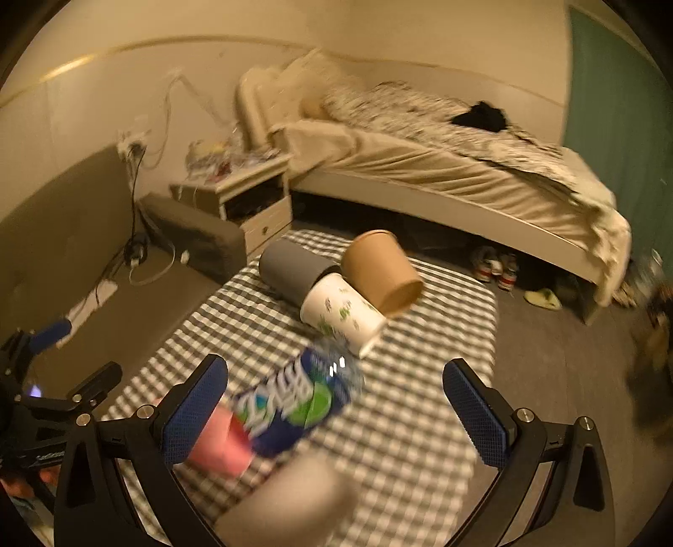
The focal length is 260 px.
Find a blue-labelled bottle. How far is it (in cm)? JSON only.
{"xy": [288, 403], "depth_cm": 18.4}
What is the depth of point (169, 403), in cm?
6.7
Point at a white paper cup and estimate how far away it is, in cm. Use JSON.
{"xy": [332, 308], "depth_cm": 26.9}
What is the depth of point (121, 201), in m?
0.658
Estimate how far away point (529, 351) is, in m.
0.828
